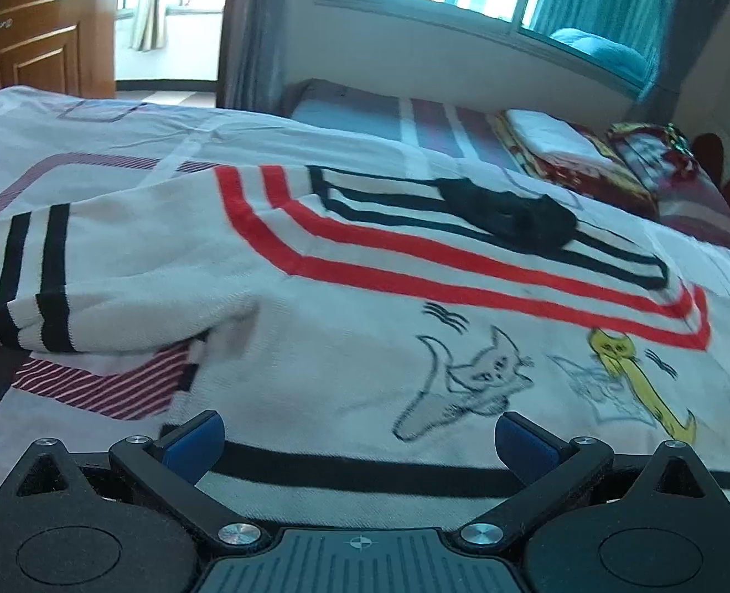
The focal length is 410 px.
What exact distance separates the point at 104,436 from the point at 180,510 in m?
0.131

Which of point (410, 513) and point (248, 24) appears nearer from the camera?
point (410, 513)

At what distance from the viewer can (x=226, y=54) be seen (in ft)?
4.835

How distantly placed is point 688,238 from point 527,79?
1.470 meters

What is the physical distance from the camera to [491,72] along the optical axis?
160.2cm

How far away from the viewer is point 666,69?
54.81 inches

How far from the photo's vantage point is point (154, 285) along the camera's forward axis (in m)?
0.220

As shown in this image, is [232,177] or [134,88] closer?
[232,177]

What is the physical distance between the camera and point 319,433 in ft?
0.609

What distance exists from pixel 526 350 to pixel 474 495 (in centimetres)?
11.4

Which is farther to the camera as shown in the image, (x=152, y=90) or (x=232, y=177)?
(x=152, y=90)

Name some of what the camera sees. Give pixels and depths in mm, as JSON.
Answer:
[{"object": "black collar", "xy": [513, 212], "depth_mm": 378}, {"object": "bed", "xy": [101, 143], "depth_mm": 342}, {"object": "sweater", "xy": [338, 332], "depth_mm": 232}]

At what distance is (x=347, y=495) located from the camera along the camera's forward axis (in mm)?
165

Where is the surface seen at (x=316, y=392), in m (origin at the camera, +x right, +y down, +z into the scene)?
(-0.024, 0.048, 0.201)

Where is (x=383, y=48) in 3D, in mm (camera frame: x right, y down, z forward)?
(82, -1066, 1548)

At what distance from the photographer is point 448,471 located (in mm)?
182

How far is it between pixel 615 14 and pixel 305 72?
245.6cm

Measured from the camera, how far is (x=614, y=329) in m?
0.288
